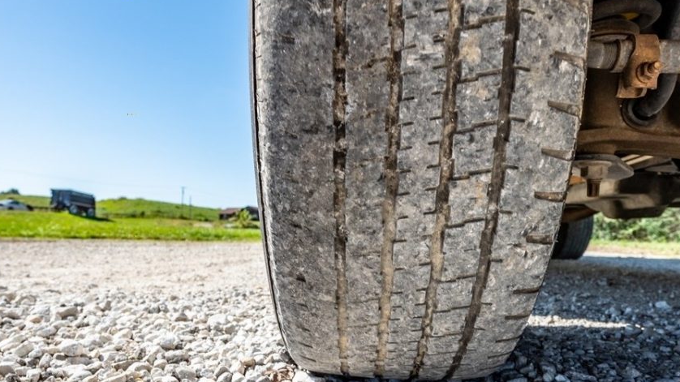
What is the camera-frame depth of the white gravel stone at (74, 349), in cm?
41.9
